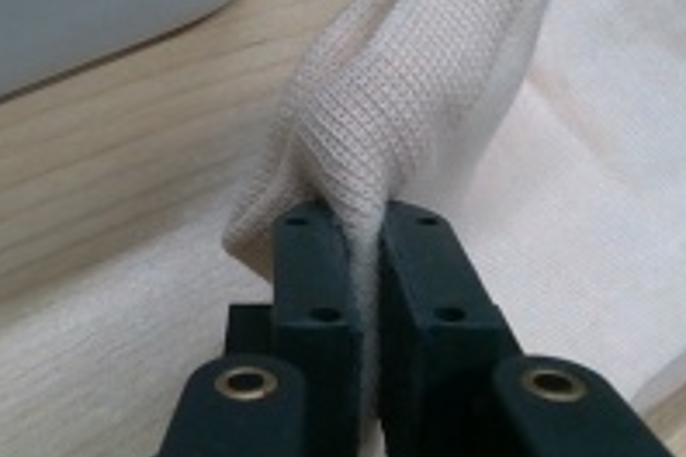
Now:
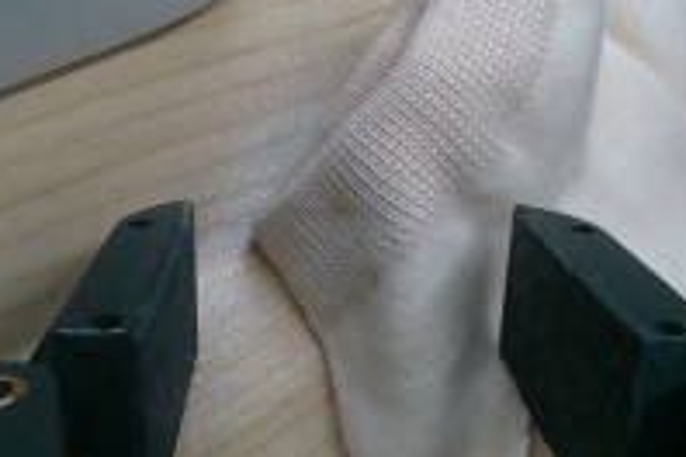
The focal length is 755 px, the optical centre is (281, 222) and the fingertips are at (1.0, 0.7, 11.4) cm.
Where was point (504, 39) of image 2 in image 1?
[450, 42]
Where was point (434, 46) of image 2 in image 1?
[397, 41]
